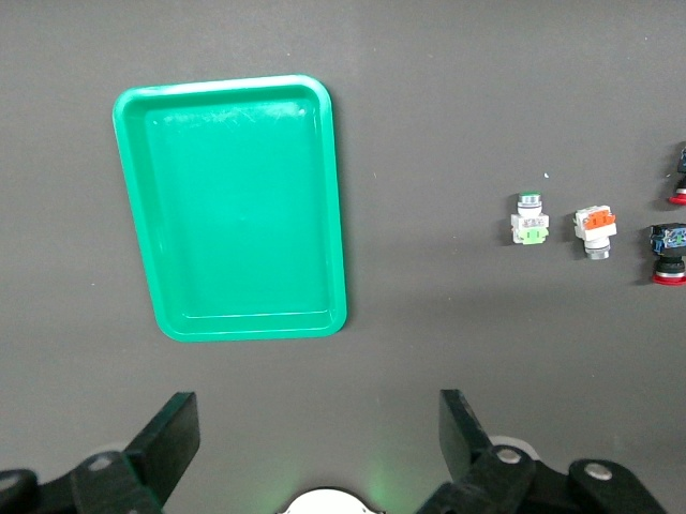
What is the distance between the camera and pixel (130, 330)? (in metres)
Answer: 0.613 m
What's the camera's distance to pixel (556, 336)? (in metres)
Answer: 0.586 m
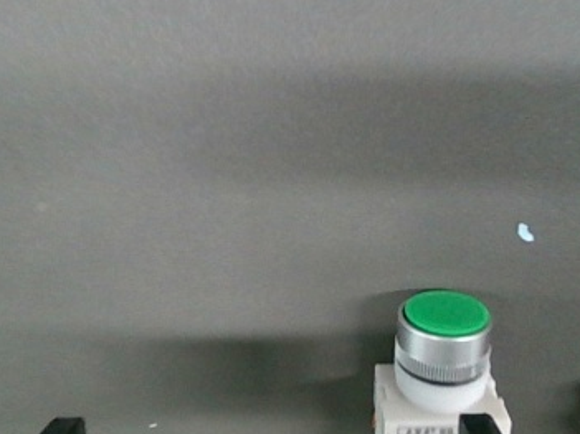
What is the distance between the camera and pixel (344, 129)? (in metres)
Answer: 0.179 m
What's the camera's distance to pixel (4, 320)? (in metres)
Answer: 0.204 m
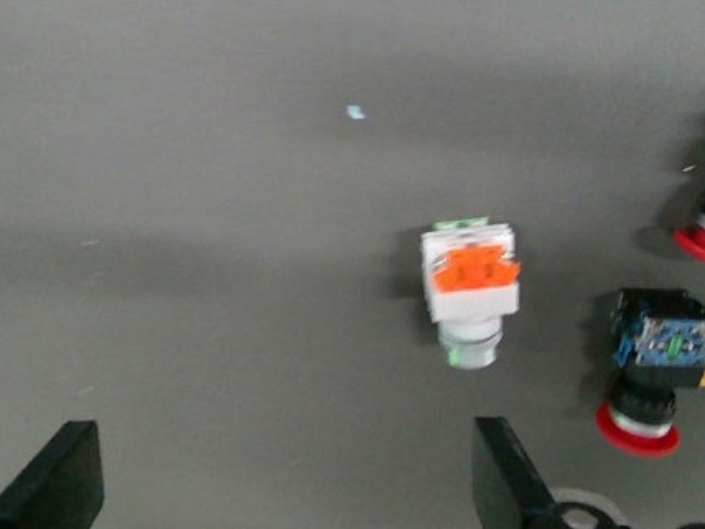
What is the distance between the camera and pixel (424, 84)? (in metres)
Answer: 0.261 m
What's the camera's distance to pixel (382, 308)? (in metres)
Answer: 0.313 m
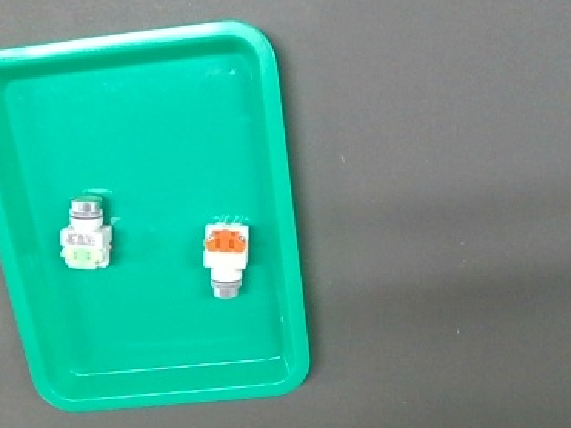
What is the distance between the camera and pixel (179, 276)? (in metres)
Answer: 0.558 m
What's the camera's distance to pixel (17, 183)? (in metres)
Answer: 0.537 m
